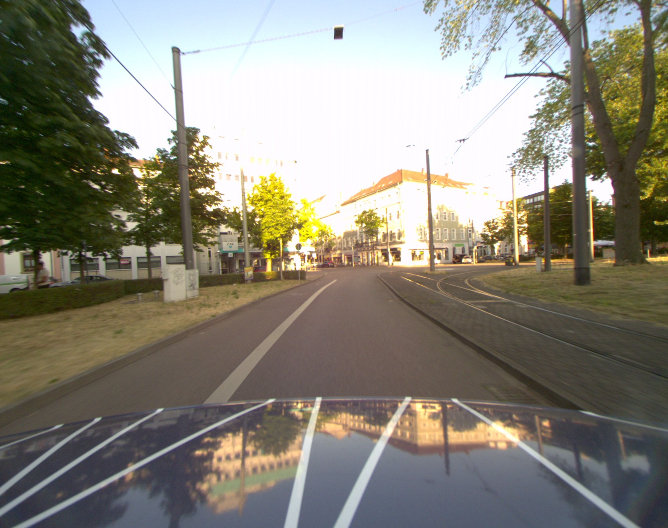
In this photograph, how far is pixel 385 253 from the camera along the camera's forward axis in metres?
60.0

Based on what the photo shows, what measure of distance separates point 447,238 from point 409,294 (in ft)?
178

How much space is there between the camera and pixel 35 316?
7550 millimetres

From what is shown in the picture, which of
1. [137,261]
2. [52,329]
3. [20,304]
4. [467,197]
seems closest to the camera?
[52,329]

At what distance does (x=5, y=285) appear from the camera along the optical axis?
19.1 metres

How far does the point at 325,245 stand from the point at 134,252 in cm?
4837

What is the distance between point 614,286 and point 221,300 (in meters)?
13.7

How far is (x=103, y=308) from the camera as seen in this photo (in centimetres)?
945

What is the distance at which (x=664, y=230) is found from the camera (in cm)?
3739

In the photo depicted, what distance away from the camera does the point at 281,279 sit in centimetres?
1992

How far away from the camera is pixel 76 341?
5.14m

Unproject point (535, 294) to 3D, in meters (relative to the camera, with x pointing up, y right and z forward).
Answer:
(-1.06, 7.03, 9.69)

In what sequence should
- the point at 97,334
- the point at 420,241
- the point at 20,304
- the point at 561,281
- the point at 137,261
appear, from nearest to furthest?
the point at 97,334, the point at 20,304, the point at 561,281, the point at 137,261, the point at 420,241

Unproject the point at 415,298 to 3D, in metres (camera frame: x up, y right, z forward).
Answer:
(-1.37, 3.20, 10.62)

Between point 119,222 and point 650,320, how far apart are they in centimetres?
1428

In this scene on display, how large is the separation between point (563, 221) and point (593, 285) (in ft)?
127

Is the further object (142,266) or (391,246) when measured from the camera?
(391,246)

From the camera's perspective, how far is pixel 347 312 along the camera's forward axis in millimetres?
8695

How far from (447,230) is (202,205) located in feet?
188

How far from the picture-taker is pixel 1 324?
274 inches

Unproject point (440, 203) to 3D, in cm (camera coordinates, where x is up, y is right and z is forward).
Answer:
(1323, 2322, 5972)

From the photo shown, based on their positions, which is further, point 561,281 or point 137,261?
point 137,261

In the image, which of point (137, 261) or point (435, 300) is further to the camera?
point (137, 261)
